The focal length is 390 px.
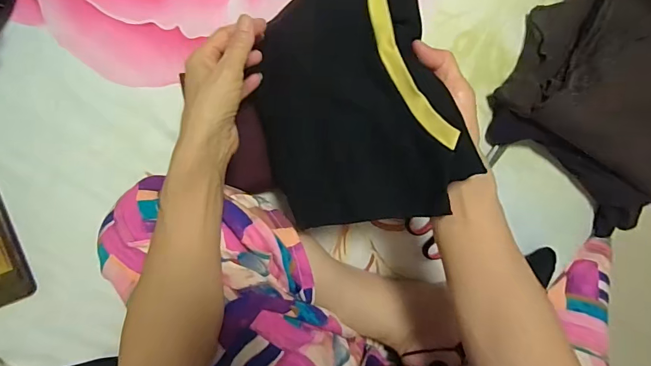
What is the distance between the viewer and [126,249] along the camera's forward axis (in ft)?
1.116

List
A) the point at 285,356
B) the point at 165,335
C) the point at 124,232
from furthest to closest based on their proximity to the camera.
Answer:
the point at 285,356, the point at 124,232, the point at 165,335

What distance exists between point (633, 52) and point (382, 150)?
328mm

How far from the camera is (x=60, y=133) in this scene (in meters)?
0.399

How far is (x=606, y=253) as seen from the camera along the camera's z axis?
2.018 ft

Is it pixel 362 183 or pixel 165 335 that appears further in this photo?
pixel 362 183

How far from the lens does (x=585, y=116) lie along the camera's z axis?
474 millimetres

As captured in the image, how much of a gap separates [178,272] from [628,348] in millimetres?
1551

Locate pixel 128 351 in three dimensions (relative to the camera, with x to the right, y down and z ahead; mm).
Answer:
(-161, 136, 307)

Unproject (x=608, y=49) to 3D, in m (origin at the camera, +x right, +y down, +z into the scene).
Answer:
(0.295, -0.143, 0.458)

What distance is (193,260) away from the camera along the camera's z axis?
0.310m

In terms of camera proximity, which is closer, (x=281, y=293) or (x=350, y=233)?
(x=281, y=293)

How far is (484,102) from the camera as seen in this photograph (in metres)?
0.484

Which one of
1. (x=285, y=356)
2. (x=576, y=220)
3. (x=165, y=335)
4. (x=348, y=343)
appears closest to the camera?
(x=165, y=335)

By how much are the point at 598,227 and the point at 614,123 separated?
0.139 metres

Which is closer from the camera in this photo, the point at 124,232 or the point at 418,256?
the point at 124,232

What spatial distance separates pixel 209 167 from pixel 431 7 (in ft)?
1.086

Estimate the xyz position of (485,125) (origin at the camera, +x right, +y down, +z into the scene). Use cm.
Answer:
(18.2, -6.9, 48.9)

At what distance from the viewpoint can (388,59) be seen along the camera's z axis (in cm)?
30.1

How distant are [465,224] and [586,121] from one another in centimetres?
23.9

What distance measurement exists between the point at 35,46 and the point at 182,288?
327 mm

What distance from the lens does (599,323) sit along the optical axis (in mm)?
552

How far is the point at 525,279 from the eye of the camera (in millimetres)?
343
